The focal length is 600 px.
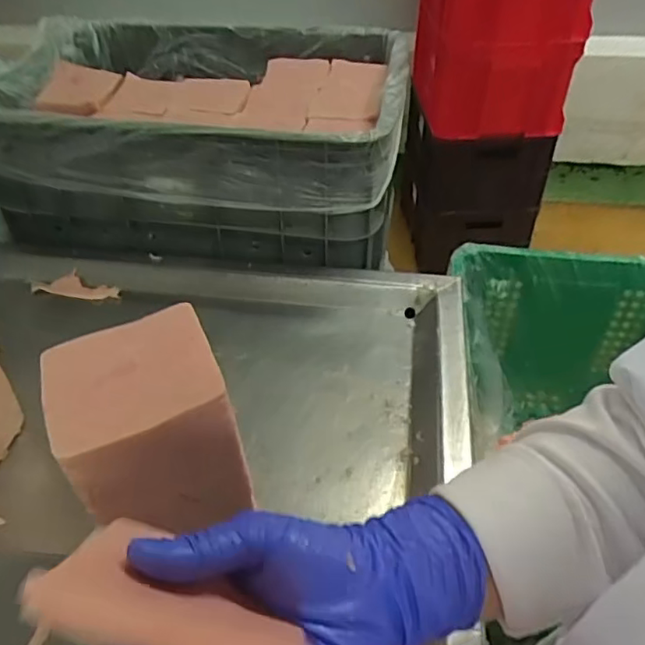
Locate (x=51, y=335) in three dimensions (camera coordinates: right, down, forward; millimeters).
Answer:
(-317, 15, 686)

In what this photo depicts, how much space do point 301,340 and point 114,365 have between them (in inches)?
12.92

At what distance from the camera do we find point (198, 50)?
90.3 cm

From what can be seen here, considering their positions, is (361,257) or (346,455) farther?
(361,257)

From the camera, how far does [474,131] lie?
1.813 meters

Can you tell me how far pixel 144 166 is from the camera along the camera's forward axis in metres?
0.661

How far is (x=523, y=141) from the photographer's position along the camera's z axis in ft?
6.174

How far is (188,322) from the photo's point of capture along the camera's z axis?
35.6 cm

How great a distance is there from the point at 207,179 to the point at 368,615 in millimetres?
526

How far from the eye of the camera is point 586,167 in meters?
2.669

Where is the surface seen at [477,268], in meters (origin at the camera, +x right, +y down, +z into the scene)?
(0.228, -0.080, 0.888)

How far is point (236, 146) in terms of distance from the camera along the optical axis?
0.642m

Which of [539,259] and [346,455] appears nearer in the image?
[346,455]

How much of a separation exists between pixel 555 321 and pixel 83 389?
0.801 m

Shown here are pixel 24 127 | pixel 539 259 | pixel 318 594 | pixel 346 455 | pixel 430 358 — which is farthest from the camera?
pixel 539 259

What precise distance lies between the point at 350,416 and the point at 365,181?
0.264 m

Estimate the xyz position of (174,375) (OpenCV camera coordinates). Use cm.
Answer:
(-8.3, 3.0, 33.0)

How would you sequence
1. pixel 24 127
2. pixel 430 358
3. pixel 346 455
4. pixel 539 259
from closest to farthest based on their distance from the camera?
pixel 346 455, pixel 430 358, pixel 24 127, pixel 539 259

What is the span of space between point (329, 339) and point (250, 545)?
16.15 inches

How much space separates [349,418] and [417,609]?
1.003 feet

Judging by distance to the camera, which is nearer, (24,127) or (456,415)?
(456,415)

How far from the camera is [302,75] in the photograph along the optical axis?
32.99 inches

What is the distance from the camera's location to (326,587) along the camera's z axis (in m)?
0.251
